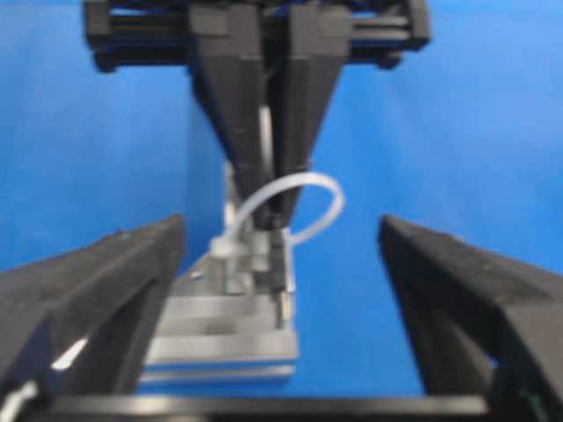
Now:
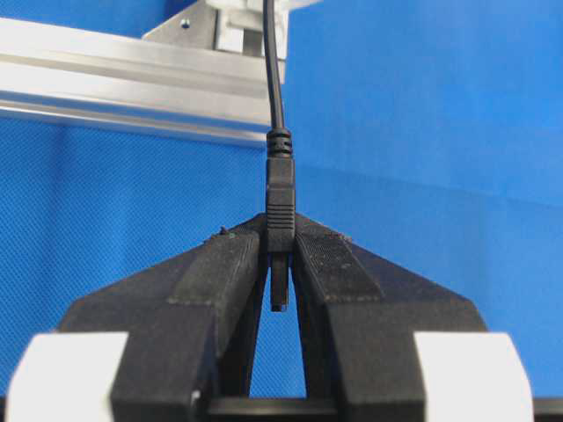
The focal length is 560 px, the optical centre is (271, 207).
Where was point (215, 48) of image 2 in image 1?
[226, 293]
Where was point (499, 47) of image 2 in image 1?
[501, 238]
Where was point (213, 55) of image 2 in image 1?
[226, 301]
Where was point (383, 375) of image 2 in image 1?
out of view
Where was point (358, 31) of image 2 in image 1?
[362, 250]
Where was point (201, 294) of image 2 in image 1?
on the gripper
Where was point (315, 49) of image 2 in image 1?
[324, 274]
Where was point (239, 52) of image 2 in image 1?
[251, 292]
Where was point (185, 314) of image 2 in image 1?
on the gripper
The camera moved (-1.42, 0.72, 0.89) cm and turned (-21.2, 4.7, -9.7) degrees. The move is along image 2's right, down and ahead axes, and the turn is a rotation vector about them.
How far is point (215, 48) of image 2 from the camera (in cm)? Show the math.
Match in image 1: (226, 293)
Lens distortion: small
Corrected for the turn = (226, 293) rotated by (21.2, -4.7, 9.7) degrees = (182, 71)
Shift in x = 182 − 215 = -33 px
Pixels from centre = 182 − 271 = -89 px
Depth = (focal length × move right − pixels from centre × move ahead) ÷ shift = (560 × (-1.42) − (-89) × 0.89) ÷ (-33) = (-795.2 − (-79.21)) ÷ (-33) = -715.99 ÷ (-33) = 21.7 cm
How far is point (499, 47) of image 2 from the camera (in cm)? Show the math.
Match in image 1: (501, 238)
Lens distortion: small
Corrected for the turn = (501, 238) rotated by (21.2, -4.7, 9.7) degrees = (465, 64)
Shift in x = 465 − 499 = -34 px
Pixels from centre = 465 − 271 = 194 px
Depth = (focal length × move right − pixels from centre × move ahead) ÷ shift = (560 × (-1.42) − 194 × 0.89) ÷ (-34) = (-795.2 − 172.66) ÷ (-34) = -967.86 ÷ (-34) = 28.5 cm
